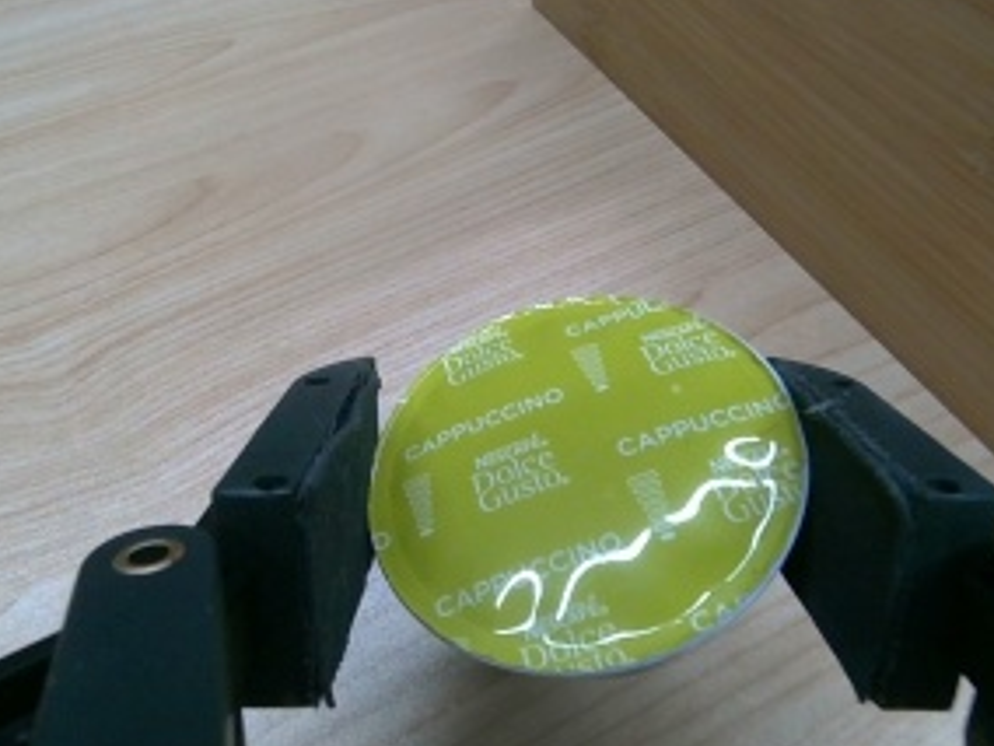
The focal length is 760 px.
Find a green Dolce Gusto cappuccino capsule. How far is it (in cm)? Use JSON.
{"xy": [589, 488], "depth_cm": 7.6}
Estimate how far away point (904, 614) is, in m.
0.067
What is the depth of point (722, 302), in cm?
18.1
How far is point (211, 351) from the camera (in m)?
0.172
